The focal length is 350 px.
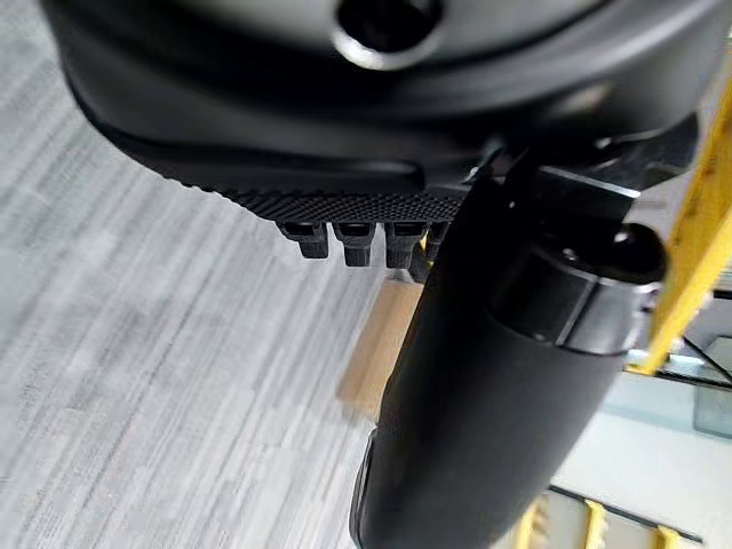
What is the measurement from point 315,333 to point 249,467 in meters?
0.39

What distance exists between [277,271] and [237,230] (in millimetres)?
159

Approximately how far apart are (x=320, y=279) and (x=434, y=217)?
97.7 centimetres

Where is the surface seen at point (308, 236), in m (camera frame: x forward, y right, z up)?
(0.149, -0.032, 0.023)

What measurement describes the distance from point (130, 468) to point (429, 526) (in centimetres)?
80.6

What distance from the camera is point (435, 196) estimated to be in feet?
0.24

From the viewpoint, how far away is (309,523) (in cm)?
123.4

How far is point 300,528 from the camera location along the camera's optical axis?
1194mm

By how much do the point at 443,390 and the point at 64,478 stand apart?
30.73 inches

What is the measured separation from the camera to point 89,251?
0.54 m

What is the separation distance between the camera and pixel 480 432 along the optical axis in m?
0.06

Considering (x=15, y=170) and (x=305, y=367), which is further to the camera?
(x=305, y=367)

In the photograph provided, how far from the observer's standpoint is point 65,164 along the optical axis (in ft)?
1.64

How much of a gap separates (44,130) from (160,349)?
15.33 inches

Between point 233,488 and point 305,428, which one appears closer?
point 233,488

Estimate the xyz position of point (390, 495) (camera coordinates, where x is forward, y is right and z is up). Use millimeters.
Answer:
(75, 2, -44)

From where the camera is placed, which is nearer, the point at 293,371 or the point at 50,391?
the point at 50,391

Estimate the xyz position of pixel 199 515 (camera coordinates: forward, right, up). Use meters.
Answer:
(0.818, -0.429, -0.523)

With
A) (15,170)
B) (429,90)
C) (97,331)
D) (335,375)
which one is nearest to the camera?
(429,90)

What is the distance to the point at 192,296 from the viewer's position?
0.71m

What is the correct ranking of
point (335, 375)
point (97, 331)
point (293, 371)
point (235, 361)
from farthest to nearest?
point (335, 375) → point (293, 371) → point (235, 361) → point (97, 331)

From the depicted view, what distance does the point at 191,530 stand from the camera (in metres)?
0.81

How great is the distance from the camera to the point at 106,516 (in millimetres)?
632
